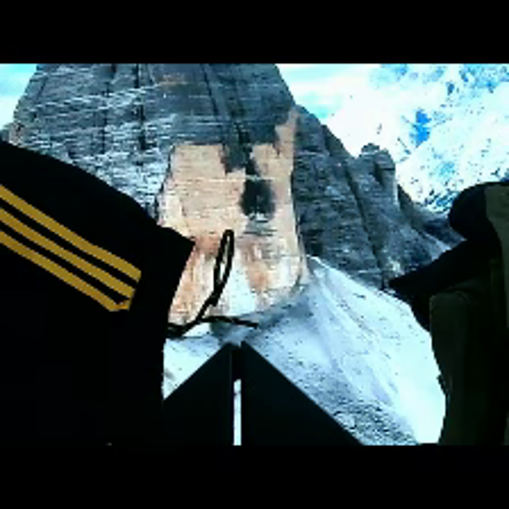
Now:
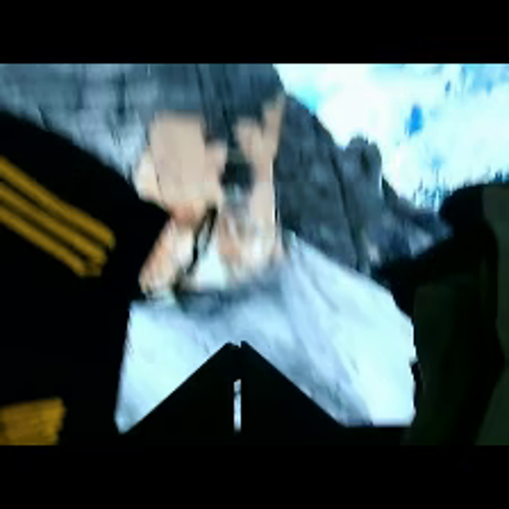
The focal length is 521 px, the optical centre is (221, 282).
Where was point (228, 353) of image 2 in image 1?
on the gripper
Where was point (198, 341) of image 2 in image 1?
hidden
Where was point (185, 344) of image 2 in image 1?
hidden
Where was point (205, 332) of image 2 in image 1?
hidden
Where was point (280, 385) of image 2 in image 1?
on the gripper
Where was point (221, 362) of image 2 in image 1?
on the gripper
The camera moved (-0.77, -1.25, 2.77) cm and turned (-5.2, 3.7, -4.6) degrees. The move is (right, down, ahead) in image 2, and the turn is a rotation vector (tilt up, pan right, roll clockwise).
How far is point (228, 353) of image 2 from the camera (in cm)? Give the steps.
Same point in image 1: it moves with the camera, so can't triangulate
Depth ~ 18.3 cm
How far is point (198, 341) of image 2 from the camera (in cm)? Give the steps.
Same point in image 1: hidden, so can't triangulate
Depth ~ 51.6 cm
